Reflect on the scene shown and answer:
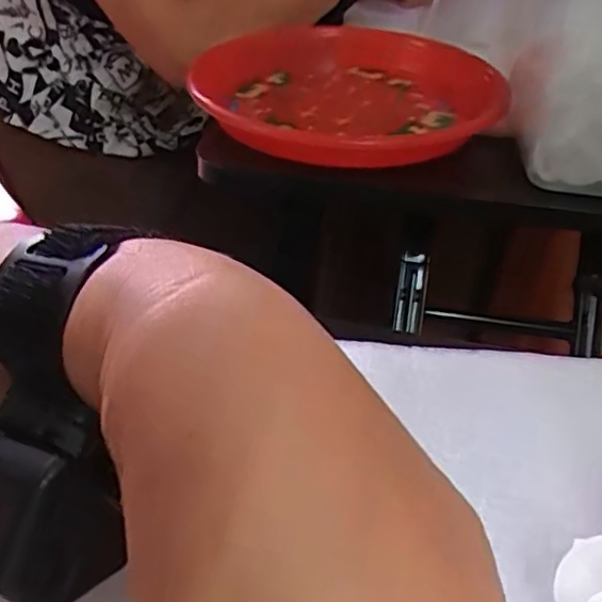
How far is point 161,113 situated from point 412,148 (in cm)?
44.5

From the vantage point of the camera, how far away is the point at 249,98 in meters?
0.52

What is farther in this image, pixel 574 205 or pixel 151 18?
pixel 151 18

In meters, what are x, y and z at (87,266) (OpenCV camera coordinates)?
(-0.054, -0.009, 0.167)

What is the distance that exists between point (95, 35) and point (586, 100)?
1.711 feet

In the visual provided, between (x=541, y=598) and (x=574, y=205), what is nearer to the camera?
(x=541, y=598)

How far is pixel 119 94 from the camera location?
726mm

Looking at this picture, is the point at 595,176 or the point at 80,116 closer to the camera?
the point at 595,176

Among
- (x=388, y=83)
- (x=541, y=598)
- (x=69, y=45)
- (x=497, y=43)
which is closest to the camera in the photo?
(x=541, y=598)

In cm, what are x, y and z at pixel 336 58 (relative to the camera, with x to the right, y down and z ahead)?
(3.1, -21.4, 57.6)

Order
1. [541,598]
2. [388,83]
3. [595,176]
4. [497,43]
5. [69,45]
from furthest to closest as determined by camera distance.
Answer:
[497,43] > [69,45] > [388,83] > [595,176] > [541,598]

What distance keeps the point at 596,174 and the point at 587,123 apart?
1.38 inches

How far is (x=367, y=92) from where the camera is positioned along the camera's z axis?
21.61 inches

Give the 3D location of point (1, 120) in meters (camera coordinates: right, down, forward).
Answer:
(-0.344, -0.207, 0.756)

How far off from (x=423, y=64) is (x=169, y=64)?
8.78 inches

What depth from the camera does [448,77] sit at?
0.54 m

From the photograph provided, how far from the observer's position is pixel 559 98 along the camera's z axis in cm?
40.0

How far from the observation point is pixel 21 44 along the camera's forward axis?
72.2cm

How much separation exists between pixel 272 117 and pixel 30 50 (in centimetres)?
38.0

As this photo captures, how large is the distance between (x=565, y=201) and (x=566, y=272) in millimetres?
178

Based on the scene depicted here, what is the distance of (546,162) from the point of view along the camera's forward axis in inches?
17.07

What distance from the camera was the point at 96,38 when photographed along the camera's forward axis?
2.294 ft

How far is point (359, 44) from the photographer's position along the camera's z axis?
1.908ft
